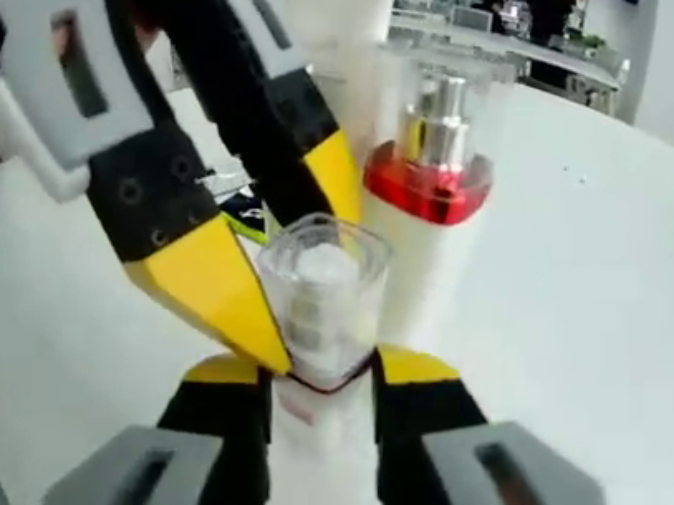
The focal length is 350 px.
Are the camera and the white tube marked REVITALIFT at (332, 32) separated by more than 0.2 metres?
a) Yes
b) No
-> b) No
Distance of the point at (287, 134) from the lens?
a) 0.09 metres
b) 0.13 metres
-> a) 0.09 metres
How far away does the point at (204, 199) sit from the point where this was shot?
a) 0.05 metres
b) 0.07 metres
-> b) 0.07 metres
